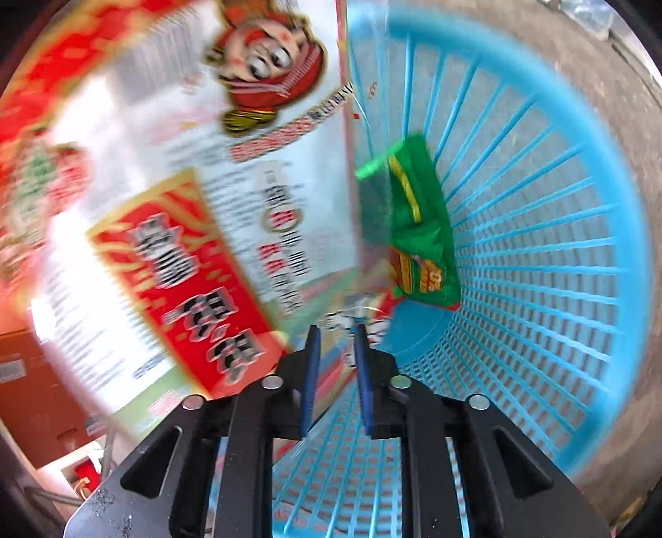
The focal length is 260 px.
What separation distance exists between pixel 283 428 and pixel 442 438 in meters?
0.041

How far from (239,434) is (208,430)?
1.7cm

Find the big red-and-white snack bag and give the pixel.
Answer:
[178, 198]

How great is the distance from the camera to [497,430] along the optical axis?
0.047m

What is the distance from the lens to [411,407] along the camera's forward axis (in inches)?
2.33

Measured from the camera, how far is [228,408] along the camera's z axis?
0.208 ft

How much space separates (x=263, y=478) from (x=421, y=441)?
0.119 feet

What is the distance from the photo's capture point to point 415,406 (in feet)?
0.194

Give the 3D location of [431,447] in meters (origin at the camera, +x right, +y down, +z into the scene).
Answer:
(0.022, 0.041, 0.046)

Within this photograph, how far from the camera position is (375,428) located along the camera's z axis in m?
0.061

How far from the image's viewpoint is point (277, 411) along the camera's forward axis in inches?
2.47

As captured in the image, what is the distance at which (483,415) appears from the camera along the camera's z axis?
52 mm

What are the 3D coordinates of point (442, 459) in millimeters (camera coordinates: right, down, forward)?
(23, 42, 42)

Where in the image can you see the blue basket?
(559, 265)

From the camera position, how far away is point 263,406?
58 millimetres
